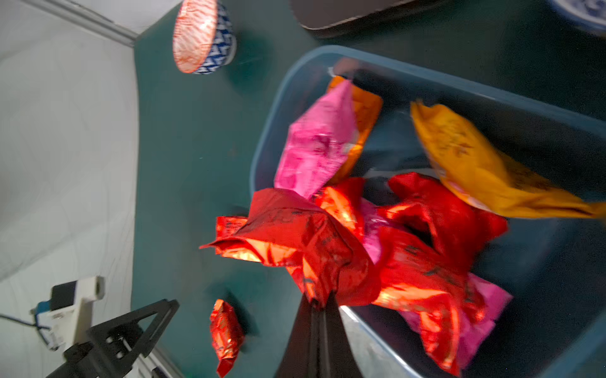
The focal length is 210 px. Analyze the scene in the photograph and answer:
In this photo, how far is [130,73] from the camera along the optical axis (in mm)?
569

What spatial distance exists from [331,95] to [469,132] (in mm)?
93

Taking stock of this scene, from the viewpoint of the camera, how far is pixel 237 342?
300mm

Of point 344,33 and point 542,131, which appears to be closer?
point 542,131

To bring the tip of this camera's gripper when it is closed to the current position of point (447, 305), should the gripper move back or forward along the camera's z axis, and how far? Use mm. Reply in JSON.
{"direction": "forward", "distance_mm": 29}

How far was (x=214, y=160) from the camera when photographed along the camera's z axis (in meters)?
0.384

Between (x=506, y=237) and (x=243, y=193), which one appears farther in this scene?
(x=243, y=193)

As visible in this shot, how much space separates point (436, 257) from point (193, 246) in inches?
16.04

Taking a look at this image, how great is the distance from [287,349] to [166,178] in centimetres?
52.4

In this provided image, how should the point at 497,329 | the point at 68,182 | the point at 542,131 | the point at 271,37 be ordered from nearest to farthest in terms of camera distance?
the point at 542,131 → the point at 497,329 → the point at 271,37 → the point at 68,182

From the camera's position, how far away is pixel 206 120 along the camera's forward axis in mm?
404

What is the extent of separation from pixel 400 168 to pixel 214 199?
309mm

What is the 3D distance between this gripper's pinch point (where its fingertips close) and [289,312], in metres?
0.208

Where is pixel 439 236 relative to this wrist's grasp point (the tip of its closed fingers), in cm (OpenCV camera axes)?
(9.3, -1.9, 5.2)

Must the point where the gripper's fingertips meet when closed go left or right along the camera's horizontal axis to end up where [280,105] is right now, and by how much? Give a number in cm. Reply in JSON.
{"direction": "left", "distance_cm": 2.5}

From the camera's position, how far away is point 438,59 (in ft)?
0.638

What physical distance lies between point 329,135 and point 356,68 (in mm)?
68

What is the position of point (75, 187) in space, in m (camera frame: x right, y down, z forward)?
(-0.540, 0.001, 0.499)

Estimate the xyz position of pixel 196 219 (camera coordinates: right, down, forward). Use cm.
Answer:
(-20.6, 5.8, 40.7)

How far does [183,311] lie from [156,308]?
14.6 centimetres

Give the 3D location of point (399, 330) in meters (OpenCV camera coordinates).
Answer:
(0.071, 0.101, 0.159)

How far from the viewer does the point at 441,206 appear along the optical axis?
14.9 cm

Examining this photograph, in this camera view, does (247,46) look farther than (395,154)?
Yes

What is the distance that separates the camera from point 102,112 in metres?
0.529

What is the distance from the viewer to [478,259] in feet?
0.567

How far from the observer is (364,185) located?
8.73 inches

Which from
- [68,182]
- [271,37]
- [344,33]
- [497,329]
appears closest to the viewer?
[497,329]
